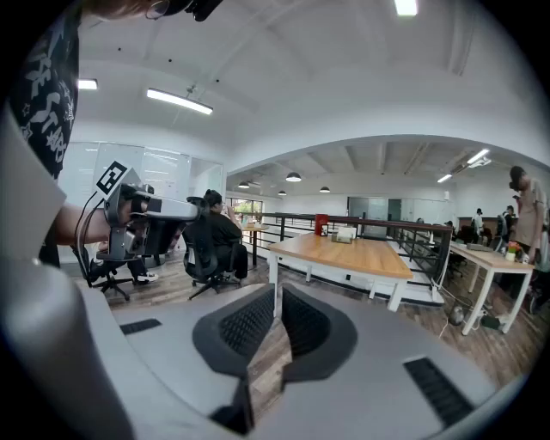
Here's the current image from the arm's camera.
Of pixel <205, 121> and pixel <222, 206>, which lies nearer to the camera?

pixel <222, 206>

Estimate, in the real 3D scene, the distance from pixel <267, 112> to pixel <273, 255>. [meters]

3.60

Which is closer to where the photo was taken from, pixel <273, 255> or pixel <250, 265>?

pixel <273, 255>

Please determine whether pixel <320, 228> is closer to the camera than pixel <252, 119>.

yes

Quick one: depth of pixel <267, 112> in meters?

2.83

